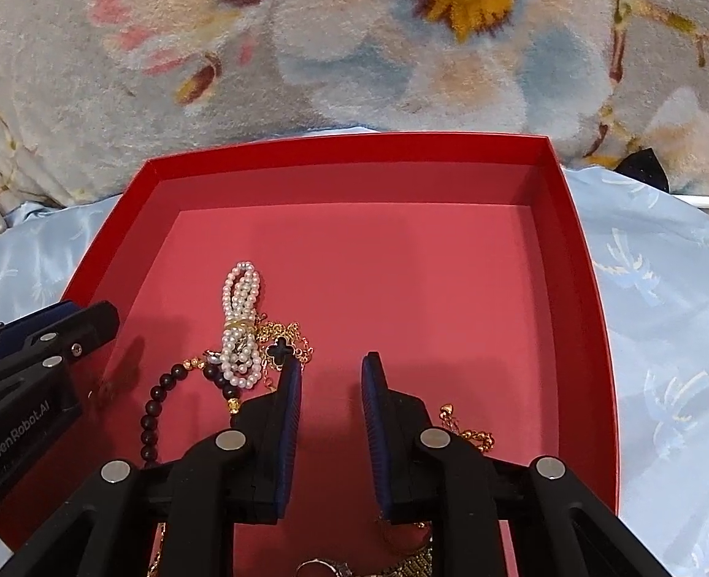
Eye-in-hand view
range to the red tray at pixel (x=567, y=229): 14 cm
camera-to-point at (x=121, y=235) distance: 19 cm
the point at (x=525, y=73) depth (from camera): 20 cm
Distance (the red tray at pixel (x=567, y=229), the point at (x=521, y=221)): 5 cm
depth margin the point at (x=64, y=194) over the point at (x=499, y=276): 18 cm
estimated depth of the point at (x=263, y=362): 17 cm
